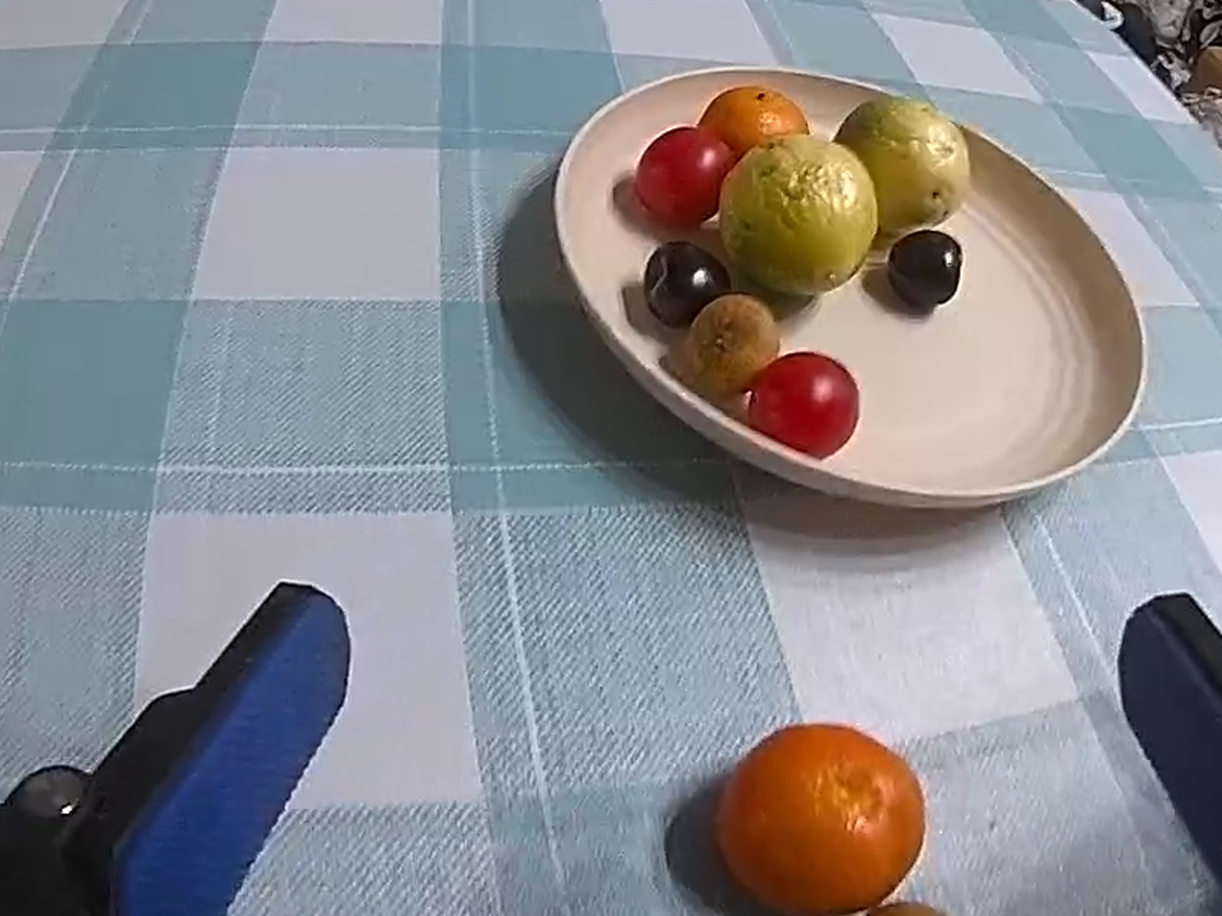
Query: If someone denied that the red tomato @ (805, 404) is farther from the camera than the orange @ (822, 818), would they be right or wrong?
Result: Wrong.
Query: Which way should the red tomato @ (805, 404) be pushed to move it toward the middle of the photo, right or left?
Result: Left.
